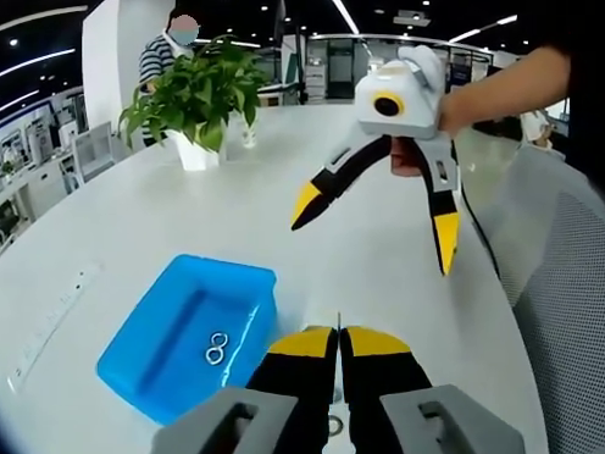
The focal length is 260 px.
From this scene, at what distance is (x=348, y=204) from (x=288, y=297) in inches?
8.64

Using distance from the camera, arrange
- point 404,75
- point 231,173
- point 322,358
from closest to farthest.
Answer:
point 322,358
point 404,75
point 231,173

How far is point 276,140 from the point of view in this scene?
0.842 m

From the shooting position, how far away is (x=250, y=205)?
46.1 centimetres

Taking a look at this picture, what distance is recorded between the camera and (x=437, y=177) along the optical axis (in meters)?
0.198

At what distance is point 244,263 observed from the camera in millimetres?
331

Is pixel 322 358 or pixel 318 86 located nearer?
pixel 322 358

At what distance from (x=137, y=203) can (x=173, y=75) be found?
1.034ft

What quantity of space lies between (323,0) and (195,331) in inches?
214.59

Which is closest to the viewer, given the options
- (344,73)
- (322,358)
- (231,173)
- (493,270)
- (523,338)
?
(322,358)

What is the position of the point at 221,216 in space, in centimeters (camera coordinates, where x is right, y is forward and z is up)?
(-14.2, 43.5, 1.7)

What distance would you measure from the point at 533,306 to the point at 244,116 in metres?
0.685

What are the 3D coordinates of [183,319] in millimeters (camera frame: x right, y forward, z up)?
(-133, 250, -102)

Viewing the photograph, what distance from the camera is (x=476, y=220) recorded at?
14.33 inches

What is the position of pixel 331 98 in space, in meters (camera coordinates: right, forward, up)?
(0.640, 5.747, 3.157)

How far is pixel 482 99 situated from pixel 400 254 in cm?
22.3

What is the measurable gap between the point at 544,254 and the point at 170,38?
179.8 centimetres

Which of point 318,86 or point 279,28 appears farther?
point 318,86

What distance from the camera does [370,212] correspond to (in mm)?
408

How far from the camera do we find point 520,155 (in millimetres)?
274

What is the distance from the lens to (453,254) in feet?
0.575

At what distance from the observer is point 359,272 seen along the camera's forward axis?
0.298 m

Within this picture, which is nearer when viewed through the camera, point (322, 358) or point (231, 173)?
point (322, 358)
